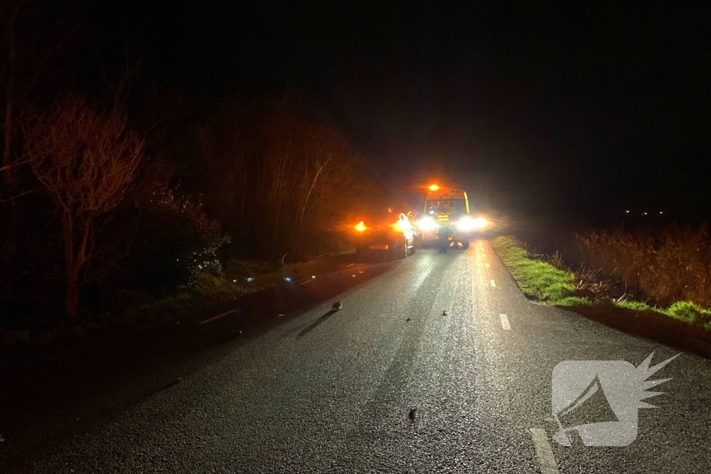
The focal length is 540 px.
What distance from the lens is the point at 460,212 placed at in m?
29.2

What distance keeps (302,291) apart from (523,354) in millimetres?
8007

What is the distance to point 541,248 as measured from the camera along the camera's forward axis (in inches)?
1235

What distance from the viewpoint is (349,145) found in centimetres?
2912

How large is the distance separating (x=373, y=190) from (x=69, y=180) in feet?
103

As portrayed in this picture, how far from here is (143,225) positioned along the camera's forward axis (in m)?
13.0

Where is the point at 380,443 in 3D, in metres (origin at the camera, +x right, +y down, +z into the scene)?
(0.22, 1.78, 4.61)

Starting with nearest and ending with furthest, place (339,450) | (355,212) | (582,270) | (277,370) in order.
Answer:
1. (339,450)
2. (277,370)
3. (582,270)
4. (355,212)

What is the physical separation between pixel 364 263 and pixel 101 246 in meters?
12.3

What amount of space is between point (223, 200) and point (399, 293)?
37.7ft

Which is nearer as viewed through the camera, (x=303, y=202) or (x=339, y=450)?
(x=339, y=450)

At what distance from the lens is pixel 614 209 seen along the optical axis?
245 ft

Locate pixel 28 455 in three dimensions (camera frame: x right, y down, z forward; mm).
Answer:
(-2784, 1860, 4555)

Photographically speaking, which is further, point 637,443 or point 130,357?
point 130,357

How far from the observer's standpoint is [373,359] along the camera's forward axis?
7.28 metres

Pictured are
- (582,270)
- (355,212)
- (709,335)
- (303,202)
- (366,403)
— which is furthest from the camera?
(355,212)

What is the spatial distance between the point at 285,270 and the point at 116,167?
9.92 meters

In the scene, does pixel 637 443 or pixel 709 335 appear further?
pixel 709 335

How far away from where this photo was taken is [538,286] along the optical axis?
570 inches

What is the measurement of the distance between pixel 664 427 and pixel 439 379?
2333mm

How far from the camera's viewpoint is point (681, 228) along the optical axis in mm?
19906

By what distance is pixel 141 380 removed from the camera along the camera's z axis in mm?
6594

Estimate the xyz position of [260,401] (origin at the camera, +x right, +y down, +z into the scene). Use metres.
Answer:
(-1.02, 1.76, 5.71)
